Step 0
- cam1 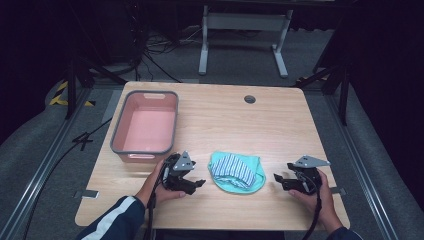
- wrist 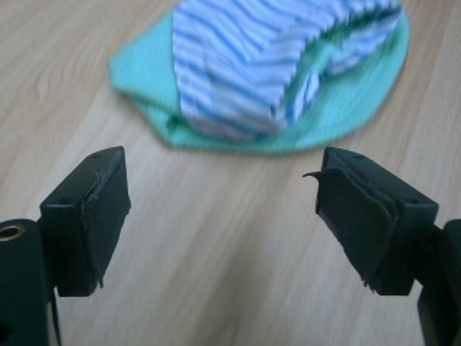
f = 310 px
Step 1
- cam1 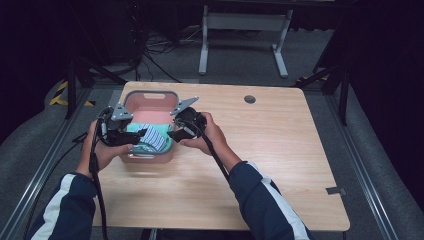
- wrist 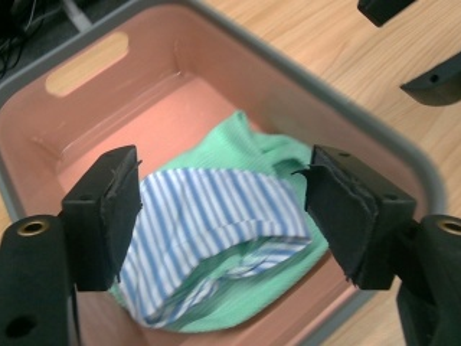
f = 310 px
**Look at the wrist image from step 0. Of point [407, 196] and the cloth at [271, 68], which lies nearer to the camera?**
Point [407, 196]

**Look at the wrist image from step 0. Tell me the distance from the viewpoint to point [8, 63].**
About 18.2 cm

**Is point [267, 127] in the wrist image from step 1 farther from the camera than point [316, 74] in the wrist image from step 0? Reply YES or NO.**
YES

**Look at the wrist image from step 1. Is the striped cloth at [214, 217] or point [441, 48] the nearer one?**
The striped cloth at [214, 217]

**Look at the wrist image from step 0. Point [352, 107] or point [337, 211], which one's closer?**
Point [337, 211]

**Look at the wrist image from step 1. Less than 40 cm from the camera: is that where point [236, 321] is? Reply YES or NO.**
YES

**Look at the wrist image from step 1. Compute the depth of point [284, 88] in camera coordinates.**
About 21.9 cm

